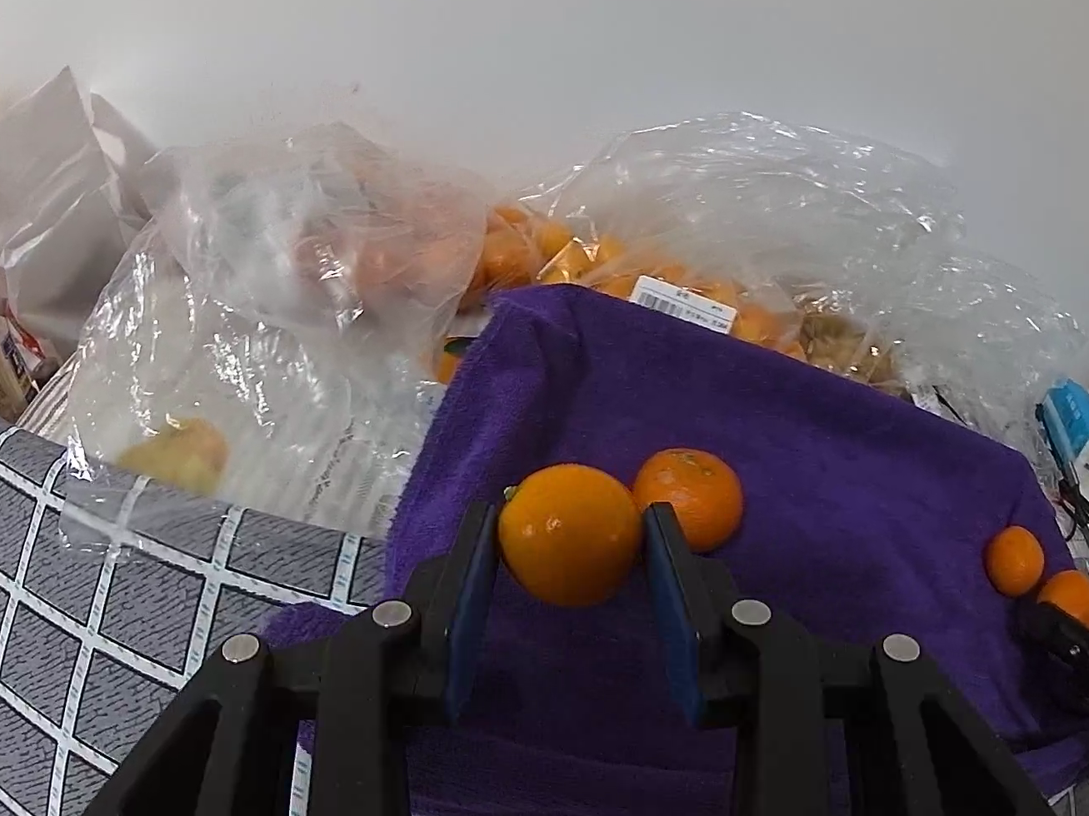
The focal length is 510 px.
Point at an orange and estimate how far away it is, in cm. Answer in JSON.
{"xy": [570, 527], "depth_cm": 10.3}
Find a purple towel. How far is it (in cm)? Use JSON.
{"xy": [876, 505], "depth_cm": 22.4}
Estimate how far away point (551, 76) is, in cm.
29.4
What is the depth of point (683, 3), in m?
0.256
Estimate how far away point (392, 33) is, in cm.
27.4
